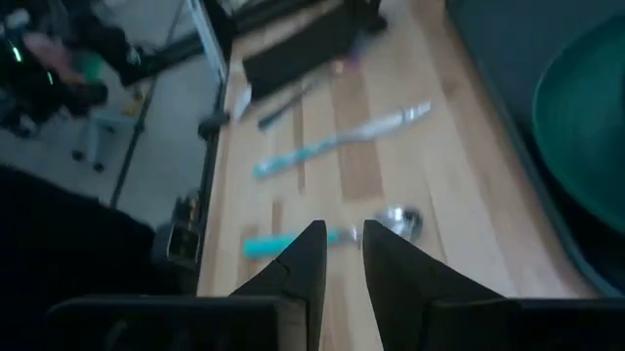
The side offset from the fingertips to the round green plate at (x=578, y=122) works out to 22.5 cm right.
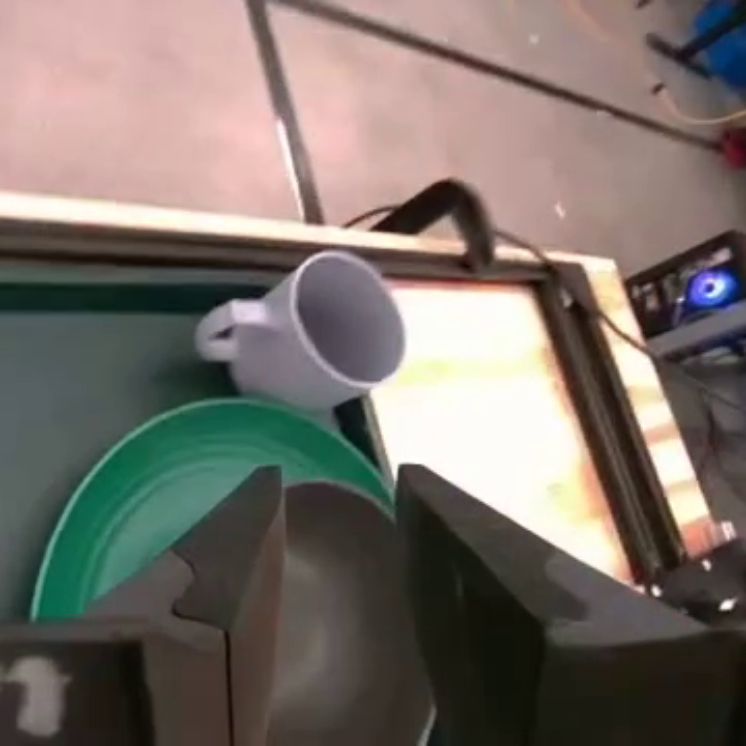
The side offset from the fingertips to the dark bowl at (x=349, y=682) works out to 2.4 cm right.
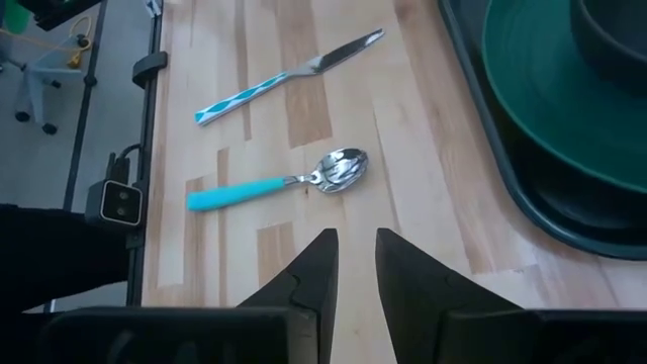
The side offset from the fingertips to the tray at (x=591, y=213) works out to 17.0 cm right.
